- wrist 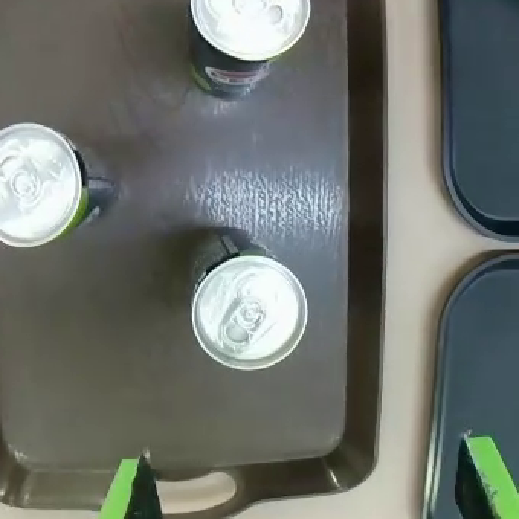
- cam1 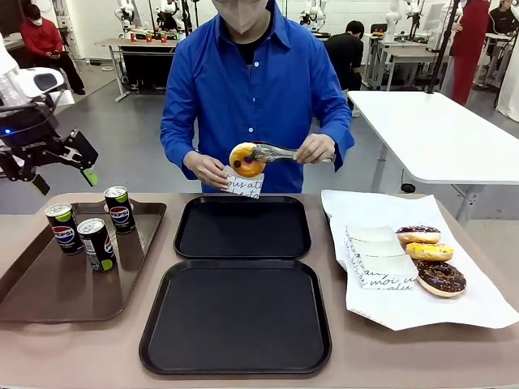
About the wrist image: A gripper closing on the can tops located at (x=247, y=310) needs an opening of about 5.2cm.
